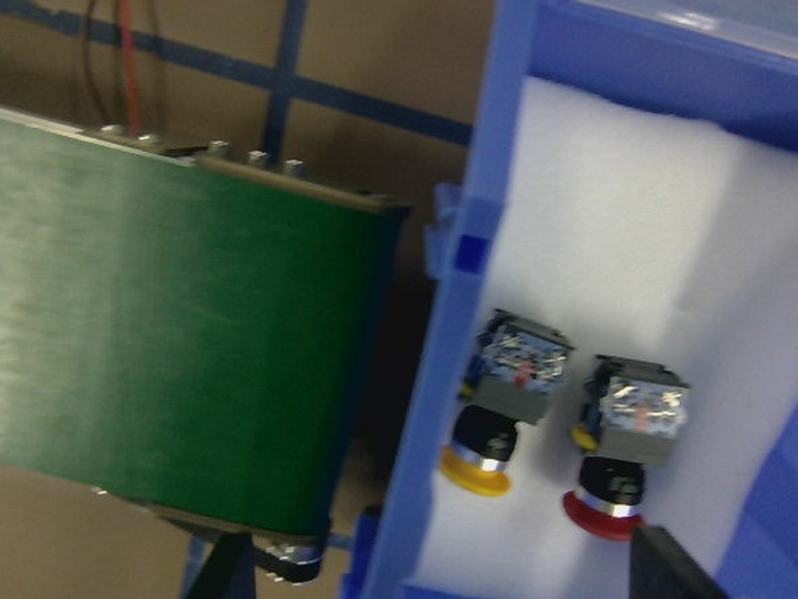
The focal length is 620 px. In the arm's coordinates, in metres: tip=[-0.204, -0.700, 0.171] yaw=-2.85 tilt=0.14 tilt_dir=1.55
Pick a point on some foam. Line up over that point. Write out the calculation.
Foam: pixel (657, 238)
Where the gripper would land: (434, 481)
Offset right in the picture ≈ 0.102 m
Offset up in the picture ≈ 0.061 m
Picture right, in the arm's axes = (cos(yaw), sin(yaw)) = (cos(-2.85), sin(-2.85)) = (-0.958, -0.287)
Picture up, in the arm's axes = (-sin(yaw), cos(yaw)) = (0.287, -0.958)
Move = offset right * picture right + offset up * picture up = 0.102 * (-0.958, -0.287) + 0.061 * (0.287, -0.958) = (-0.080, -0.088) m
Target = tip + move = (-0.204, -0.700) + (-0.080, -0.088) = (-0.284, -0.788) m
Length of the move = sqrt((-0.080)^2 + (-0.088)^2) = 0.119 m
Lined up already (within 0.02 m)? 0.119 >= 0.02, so no
